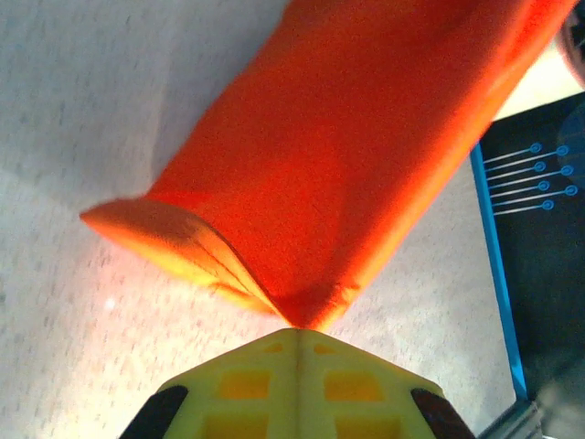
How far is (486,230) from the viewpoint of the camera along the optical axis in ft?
2.263

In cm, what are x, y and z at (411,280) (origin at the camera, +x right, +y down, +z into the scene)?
(16.8, 8.6, 50.0)

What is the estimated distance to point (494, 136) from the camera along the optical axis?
0.724m

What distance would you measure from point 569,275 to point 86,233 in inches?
29.53

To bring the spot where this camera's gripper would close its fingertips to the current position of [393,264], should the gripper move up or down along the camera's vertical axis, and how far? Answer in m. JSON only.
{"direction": "down", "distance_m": 0.027}

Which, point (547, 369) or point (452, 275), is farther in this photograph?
point (547, 369)

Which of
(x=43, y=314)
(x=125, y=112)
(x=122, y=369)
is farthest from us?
(x=125, y=112)

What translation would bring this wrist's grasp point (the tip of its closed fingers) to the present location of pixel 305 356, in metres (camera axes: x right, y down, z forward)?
(0.002, -0.006, -0.019)

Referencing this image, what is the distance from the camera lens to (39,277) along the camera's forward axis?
0.784ft

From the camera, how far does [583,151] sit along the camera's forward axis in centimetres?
61.2

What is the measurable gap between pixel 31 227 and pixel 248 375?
242mm

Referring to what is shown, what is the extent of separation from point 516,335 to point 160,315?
70.1 cm

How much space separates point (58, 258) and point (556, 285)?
0.766 metres

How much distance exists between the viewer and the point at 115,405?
254 millimetres

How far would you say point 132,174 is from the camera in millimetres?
289

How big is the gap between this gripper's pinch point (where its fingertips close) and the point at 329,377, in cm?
2.5

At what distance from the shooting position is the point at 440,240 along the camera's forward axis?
56.5 centimetres

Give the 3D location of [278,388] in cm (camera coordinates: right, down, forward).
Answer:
(-0.3, 3.1, 6.4)

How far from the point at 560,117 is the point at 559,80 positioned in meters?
0.205

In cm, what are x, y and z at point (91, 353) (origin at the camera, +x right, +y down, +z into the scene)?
(-14.2, 9.5, 25.0)

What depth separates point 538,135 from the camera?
66.4 centimetres

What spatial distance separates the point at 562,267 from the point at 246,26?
2.184 feet

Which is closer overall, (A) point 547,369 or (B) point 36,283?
(B) point 36,283

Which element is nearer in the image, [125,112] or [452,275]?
[125,112]

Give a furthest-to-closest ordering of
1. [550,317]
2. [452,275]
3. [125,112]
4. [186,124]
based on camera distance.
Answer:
[550,317] → [452,275] → [186,124] → [125,112]

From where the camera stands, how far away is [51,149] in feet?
0.841

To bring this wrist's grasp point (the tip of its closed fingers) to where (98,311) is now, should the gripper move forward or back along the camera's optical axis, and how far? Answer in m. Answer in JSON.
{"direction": "forward", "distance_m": 0.164}
